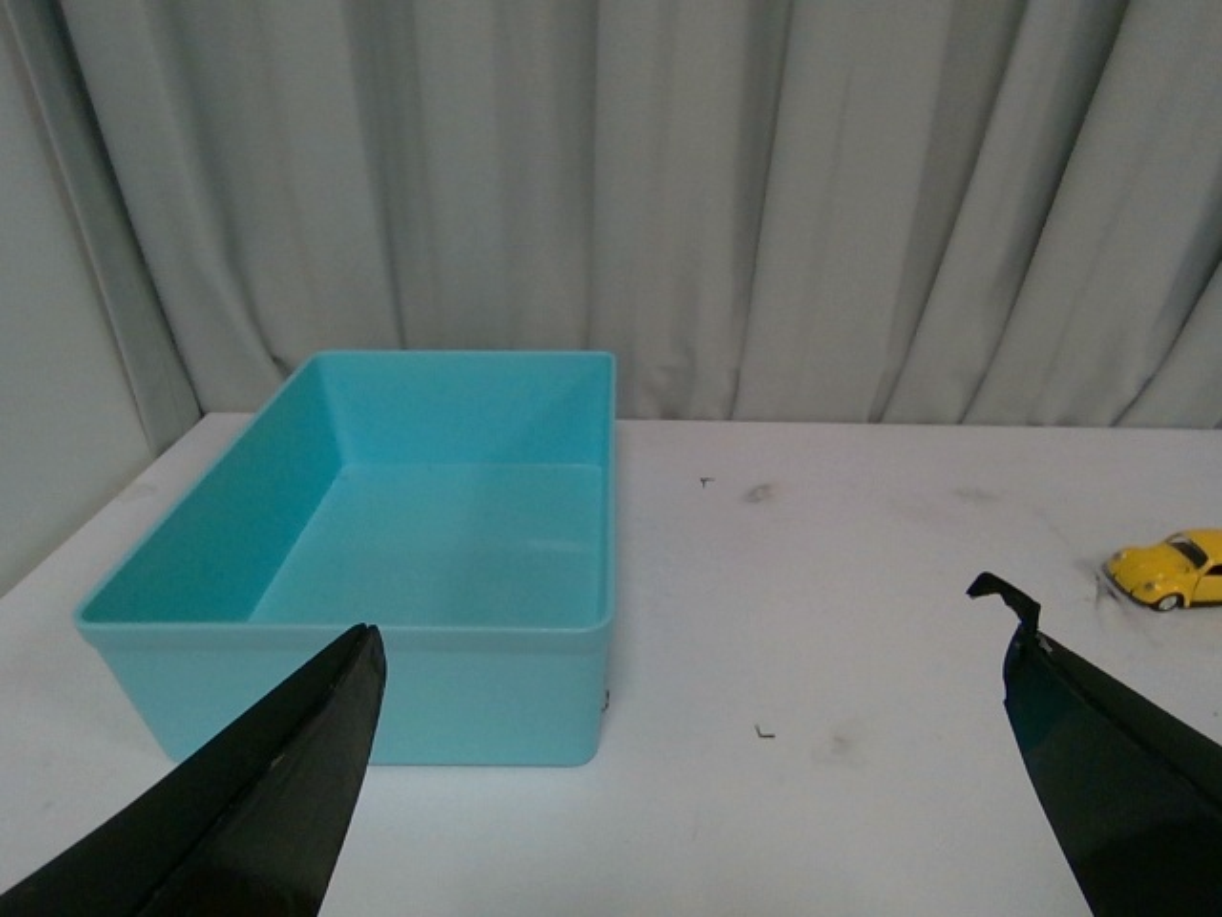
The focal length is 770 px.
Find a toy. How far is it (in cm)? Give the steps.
Location: (1169, 566)
Edges: (1161, 541), (1166, 609)
Span in pixels = sqrt((1166 - 1161)^2 + (609 - 541)^2) = 68 px
Actual span ≈ 4.4 cm
Depth = focal length * actual span / span in pixels = 770 * 4.4 / 68 = 49.8 cm
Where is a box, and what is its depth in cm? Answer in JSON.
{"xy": [411, 554], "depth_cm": 52.7}
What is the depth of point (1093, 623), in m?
0.483
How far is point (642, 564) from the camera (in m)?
0.530
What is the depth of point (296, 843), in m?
0.079
